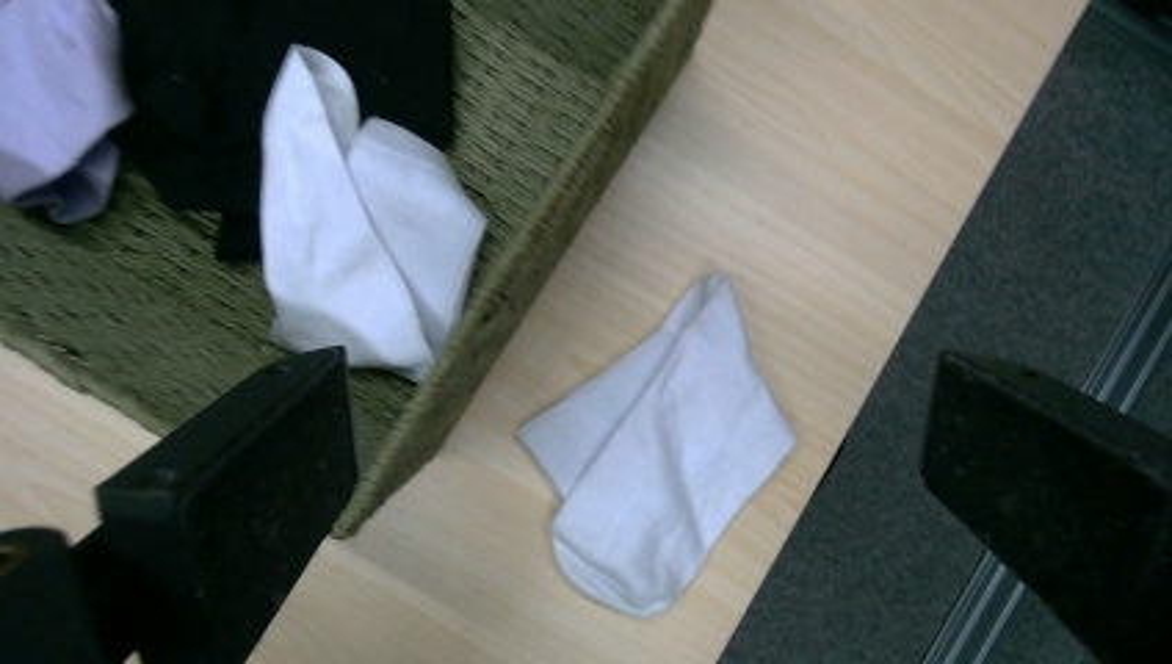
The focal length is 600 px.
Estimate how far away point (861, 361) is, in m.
0.32
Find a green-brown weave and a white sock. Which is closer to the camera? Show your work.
Green-brown weave: pixel (136, 316), depth: about 25.2 cm
White sock: pixel (664, 441), depth: about 30.9 cm
Depths: 25.2 < 30.9
Closer to the camera: green-brown weave
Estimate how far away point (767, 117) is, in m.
0.32
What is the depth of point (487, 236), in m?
0.30
